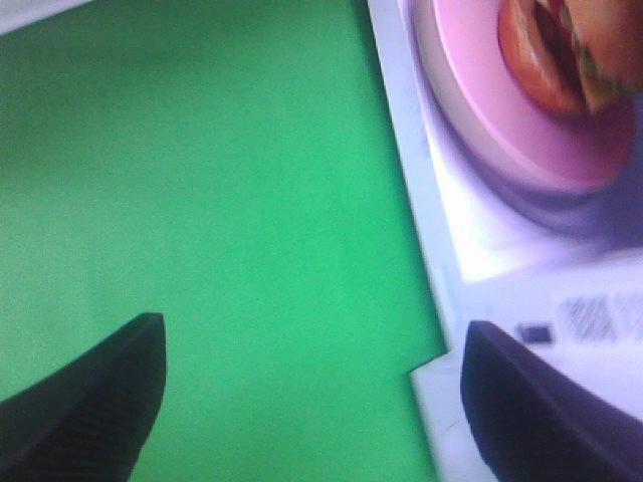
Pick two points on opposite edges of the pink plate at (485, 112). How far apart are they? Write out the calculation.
True size ≈ 16.7 cm
Edge pixels: (415, 19), (615, 176)
Size in pixels = √((615 - 415)² + (176 - 19)²) = 254 px
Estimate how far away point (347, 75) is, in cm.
33.9
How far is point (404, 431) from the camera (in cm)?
29.5
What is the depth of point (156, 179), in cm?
26.3
